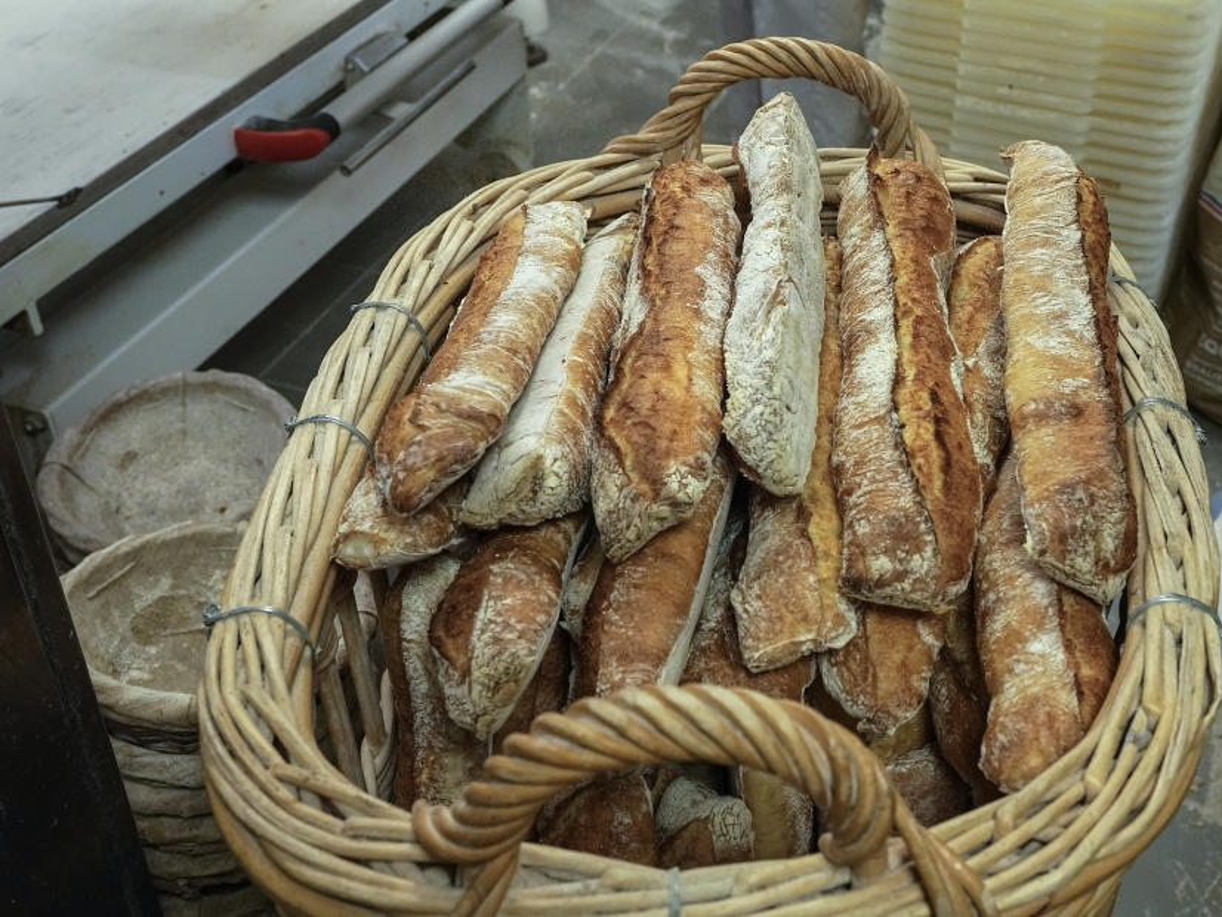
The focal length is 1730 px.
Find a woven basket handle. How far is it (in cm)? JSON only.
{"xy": [777, 65], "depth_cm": 127.0}
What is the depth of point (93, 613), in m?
1.293
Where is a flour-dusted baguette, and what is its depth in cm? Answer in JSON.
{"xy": [903, 397], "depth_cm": 108.8}
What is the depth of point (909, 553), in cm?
102.4
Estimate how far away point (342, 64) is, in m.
1.695
